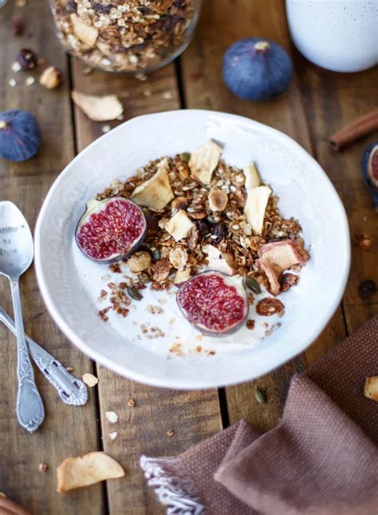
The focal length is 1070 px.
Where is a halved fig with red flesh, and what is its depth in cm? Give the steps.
Pixel: (214, 303)
Edges: (179, 288), (246, 317)
Apparent size = sqrt((246 - 179)^2 + (317 - 288)^2) = 73 px
Real size ≈ 4.8 cm
Depth = focal length * real size / apparent size = 1070 * 4.8 / 73 = 70.4 cm
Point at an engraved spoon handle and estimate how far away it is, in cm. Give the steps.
Pixel: (25, 373)
Edges: (13, 279), (31, 432)
Apparent size = sqrt((31 - 13)^2 + (432 - 279)^2) = 154 px
Real size ≈ 10.3 cm
Depth = focal length * real size / apparent size = 1070 * 10.3 / 154 = 71.6 cm
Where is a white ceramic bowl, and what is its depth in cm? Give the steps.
Pixel: (238, 151)
Edges: (35, 256), (348, 235)
Apparent size = sqrt((348 - 35)^2 + (256 - 235)^2) = 314 px
Real size ≈ 21.0 cm
Depth = focal length * real size / apparent size = 1070 * 21.0 / 314 = 71.6 cm
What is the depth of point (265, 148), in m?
0.732
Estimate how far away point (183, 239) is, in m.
0.720
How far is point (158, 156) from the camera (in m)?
0.747
